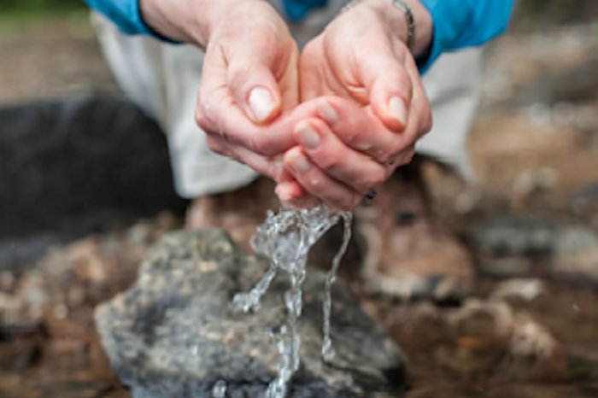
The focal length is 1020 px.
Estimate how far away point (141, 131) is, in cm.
145.0
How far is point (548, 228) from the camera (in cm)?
137.4
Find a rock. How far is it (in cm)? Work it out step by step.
Pixel: (518, 289)
Opposite edges: (492, 291), (543, 287)
Apparent size = sqrt((543 - 492)^2 + (291 - 287)^2) = 51 px
Real size: about 6.0 cm
Depth = focal length * real size / apparent size = 1020 * 6.0 / 51 = 120.0 cm
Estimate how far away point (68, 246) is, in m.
1.361
